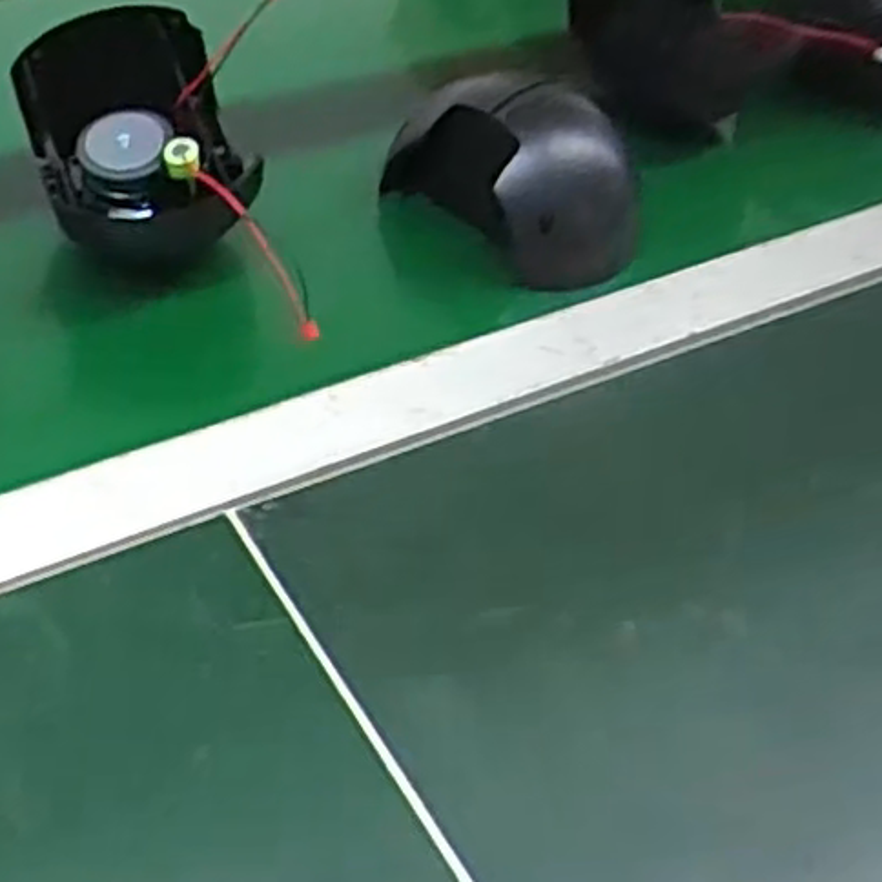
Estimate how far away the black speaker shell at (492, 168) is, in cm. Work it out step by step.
Edge pixels: (410, 116), (632, 258)
Real size ≈ 12.5 cm
Size in the image = √((632 − 410)² + (258 − 116)²) = 264 px
Focal length ≈ 1190 px
Distance from the camera = focal length × real size / size in the image = 1190 × 12.5 / 264 = 56.3 cm
